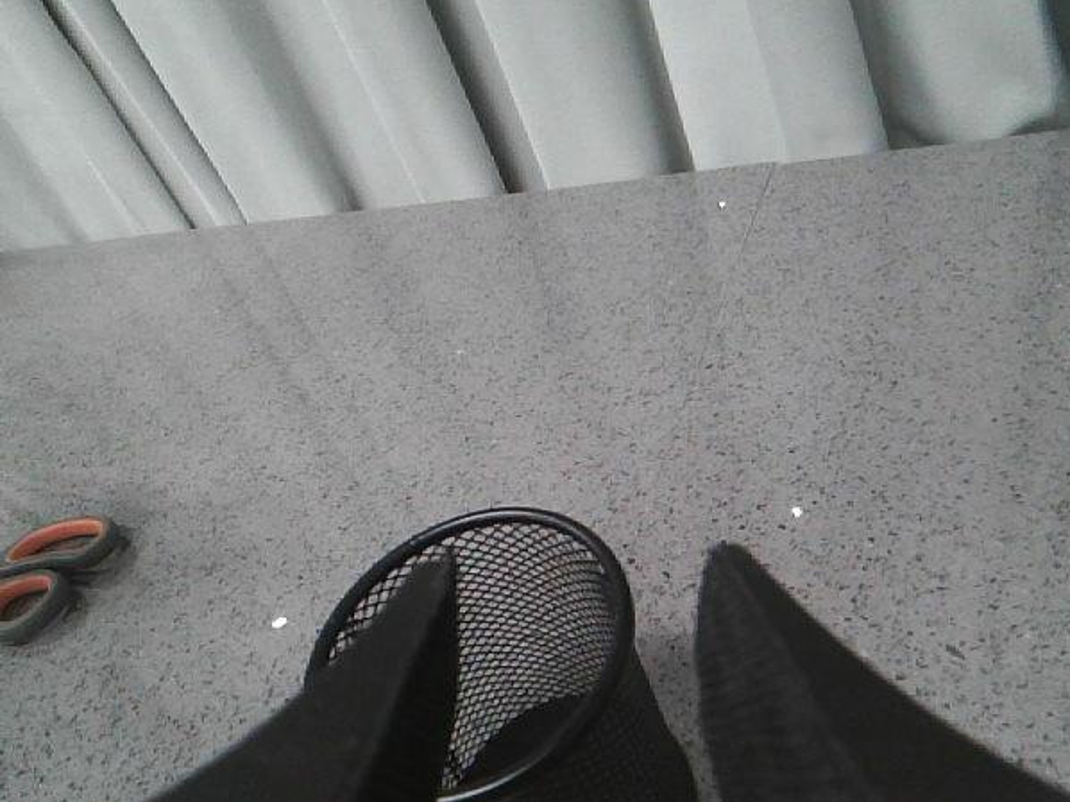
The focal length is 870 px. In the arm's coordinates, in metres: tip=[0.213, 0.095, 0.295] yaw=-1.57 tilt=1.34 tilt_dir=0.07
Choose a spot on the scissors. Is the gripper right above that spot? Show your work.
Scissors: at (74, 548)
Going straight down, the gripper lands: below the image
Gap right in the image ≈ -0.329 m
Gap up in the image ≈ 0.265 m
Image right, in the arm's axes = (cos(yaw), sin(yaw)) = (cos(-1.57), sin(-1.57)) = (0.001, -1.000)
Image up, in the arm's axes = (-sin(yaw), cos(yaw)) = (1.000, 0.001)
Move = gap right * image right + gap up * image up = -0.329 * (0.001, -1.000) + 0.265 * (1.000, 0.001) = (0.265, 0.329) m
Goal = tip + move = (0.213, 0.095) + (0.265, 0.329) = (0.478, 0.424) m
Length of the move = sqrt(0.265^2 + 0.329^2) = 0.422 m
Lined up (within 0.02 m)? 0.422 >= 0.02, so no
